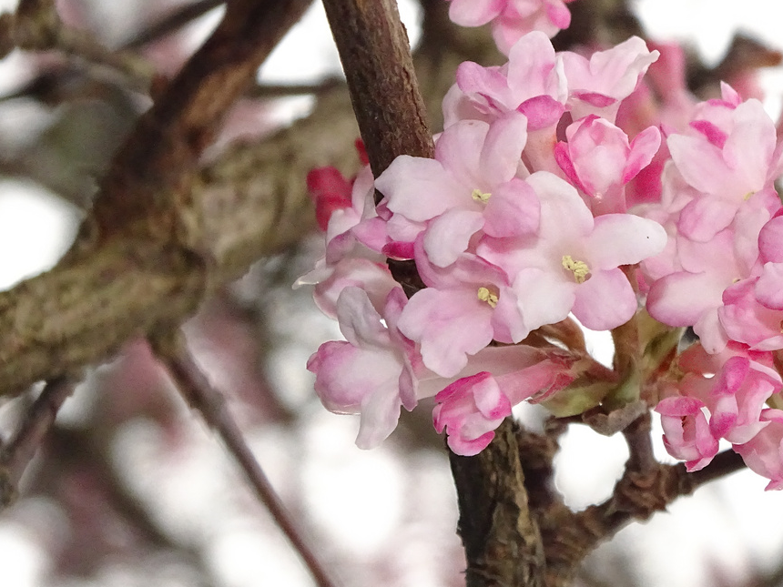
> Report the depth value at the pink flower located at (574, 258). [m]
Its depth is about 0.124 meters.
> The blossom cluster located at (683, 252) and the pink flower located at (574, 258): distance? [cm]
Around 1.2 centimeters, point to point.
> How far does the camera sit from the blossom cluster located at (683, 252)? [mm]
Depth: 131 millimeters.
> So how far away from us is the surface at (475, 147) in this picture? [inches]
Roughly 4.9 inches from the viewpoint.
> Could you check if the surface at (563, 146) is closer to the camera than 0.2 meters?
Yes
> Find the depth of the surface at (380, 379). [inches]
Estimated at 5.1 inches.
